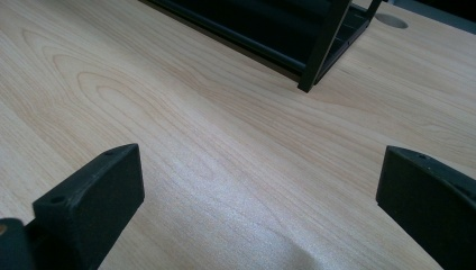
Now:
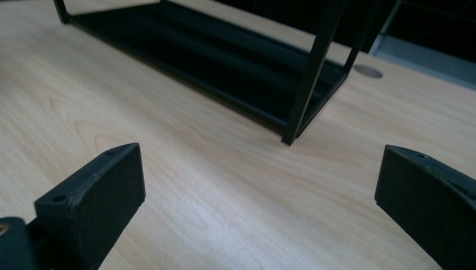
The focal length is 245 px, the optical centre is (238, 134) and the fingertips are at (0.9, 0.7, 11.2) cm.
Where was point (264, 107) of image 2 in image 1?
[279, 50]
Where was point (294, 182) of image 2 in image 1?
[313, 131]
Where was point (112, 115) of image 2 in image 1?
[99, 52]
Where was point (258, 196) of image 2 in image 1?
[273, 144]
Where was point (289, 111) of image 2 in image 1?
[307, 57]
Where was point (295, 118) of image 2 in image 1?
[315, 64]
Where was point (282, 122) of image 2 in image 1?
[299, 66]
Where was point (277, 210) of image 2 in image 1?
[295, 160]
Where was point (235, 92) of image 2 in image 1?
[246, 33]
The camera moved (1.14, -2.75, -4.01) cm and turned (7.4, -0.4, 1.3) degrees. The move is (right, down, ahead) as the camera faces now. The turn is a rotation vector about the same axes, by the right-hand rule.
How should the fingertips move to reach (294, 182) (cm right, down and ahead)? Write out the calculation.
Match in image 1: (313, 131)
Lens distortion: small
Corrected for the turn = (313, 131) rotated by (-7.4, 0.4, -1.3) degrees = (316, 161)
Parallax in x = 316 − 294 = 22 px
Pixels from centre = 316 − 238 = 78 px
Depth = (focal length × move right − pixels from centre × move ahead) / parallax = (245 × 1.14 − 78 × (-4.01)) / 22 = (279.3 − (-312.78)) / 22 = 592.08 / 22 = 26.9 cm
Right of the camera = (x − centre x) × depth / focal length = (294 − 238) × 26.9 / 245 = 6.1 cm
Down from the camera = (y − centre y) × depth / focal length = (182 − 134) × 26.9 / 245 = 5.3 cm
From the fingertips = (right, down, depth) − fingertips = (6.1, 5.3, 26.9) − (0.9, 0.7, 11.2) = (5.2, 4.6, 15.7) cm
Would closing now pinch that exact spot? no
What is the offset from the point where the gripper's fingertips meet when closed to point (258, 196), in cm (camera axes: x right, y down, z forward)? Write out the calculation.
Match in image 1: (273, 144)
Lens distortion: small
Corrected for the turn = (273, 144) rotated by (-7.4, 0.4, -1.3) degrees = (276, 175)
Parallax in y = 175 − 196 = -21 px
Pixels from centre = 175 − 134 = 41 px
Depth = (focal length × move down − pixels from centre × move ahead) / parallax = (245 × (-2.75) − 41 × (-4.01)) / (-21) = (-673.75 − (-164.41)) / (-21) = -509.34 / (-21) = 24.3 cm
Right of the camera = (x − centre x) × depth / focal length = (258 − 238) × 24.3 / 245 = 2.0 cm
Down from the camera = (y − centre y) × depth / focal length = (196 − 134) × 24.3 / 245 = 6.1 cm
From the fingertips = (right, down, depth) − fingertips = (2.0, 6.1, 24.3) − (0.9, 0.7, 11.2) = (1.1, 5.4, 13.1) cm
Would closing now pinch that exact spot? no
